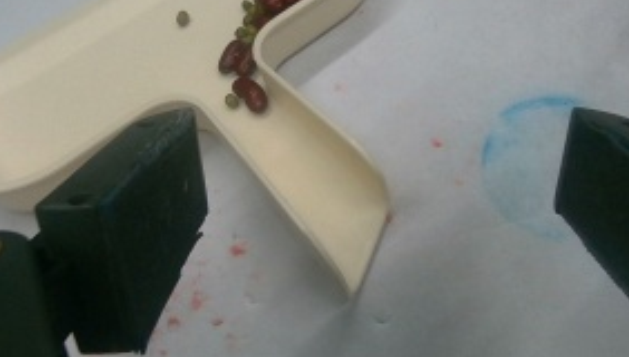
the surface at column 7, row 193 vs the surface at column 119, row 346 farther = The surface at column 7, row 193
the surface at column 529, row 257 distance from viewpoint = 12 cm
extra camera distance the surface at column 313, row 297 compared to the surface at column 132, row 155 = 5 cm
